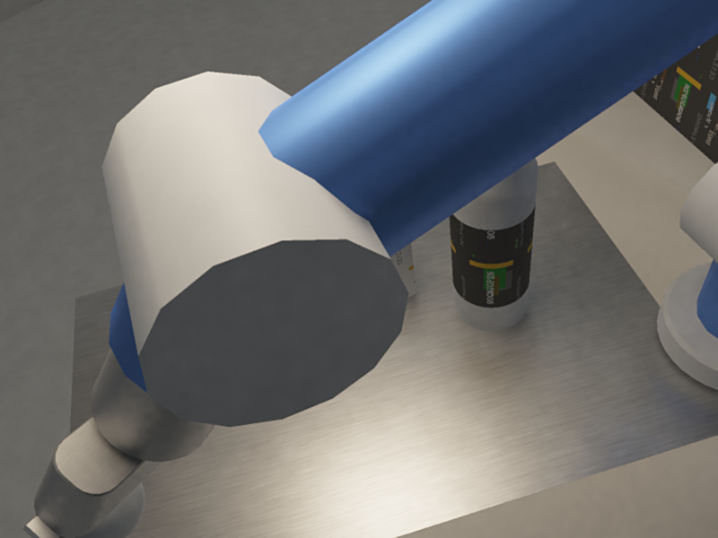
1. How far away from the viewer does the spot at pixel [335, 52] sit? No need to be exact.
2809 millimetres.
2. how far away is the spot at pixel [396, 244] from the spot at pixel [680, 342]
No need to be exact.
439 millimetres.
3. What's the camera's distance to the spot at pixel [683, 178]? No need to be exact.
769 millimetres.
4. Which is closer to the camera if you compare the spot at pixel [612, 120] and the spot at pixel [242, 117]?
The spot at pixel [242, 117].
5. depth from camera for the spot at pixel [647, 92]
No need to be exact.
853 millimetres.
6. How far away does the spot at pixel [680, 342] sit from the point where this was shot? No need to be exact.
605 millimetres.
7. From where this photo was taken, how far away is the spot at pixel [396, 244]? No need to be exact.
272 millimetres.
